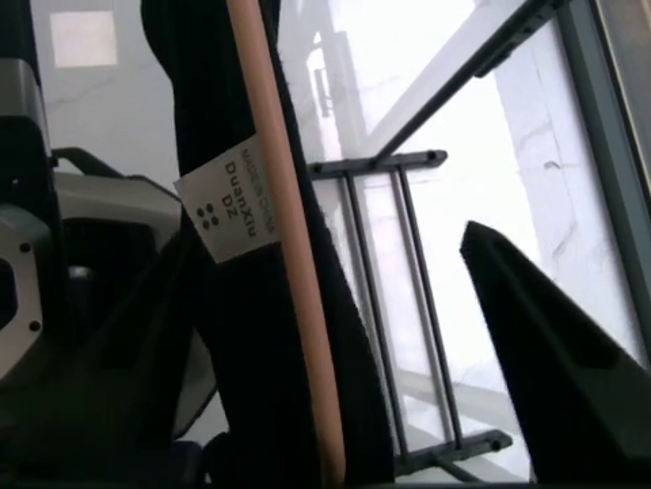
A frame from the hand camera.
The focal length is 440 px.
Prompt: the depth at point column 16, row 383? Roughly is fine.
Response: 31 centimetres

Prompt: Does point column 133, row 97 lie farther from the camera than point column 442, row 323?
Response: no

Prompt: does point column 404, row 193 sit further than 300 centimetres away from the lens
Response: no

